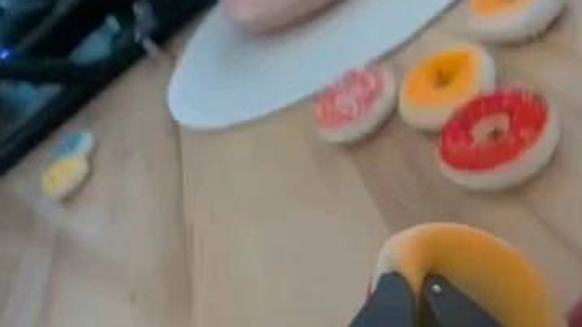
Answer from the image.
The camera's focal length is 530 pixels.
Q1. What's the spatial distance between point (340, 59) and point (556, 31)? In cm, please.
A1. about 14.6 cm

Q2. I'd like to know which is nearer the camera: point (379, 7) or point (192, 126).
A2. point (379, 7)

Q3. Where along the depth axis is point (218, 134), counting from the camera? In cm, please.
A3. about 40.3 cm

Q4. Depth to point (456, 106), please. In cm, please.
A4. about 22.8 cm

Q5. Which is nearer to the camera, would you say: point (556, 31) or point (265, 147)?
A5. point (556, 31)

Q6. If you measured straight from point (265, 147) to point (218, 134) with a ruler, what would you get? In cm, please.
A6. about 6.9 cm

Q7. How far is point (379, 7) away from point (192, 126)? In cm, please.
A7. about 17.2 cm

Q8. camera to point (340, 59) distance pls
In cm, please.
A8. about 35.7 cm

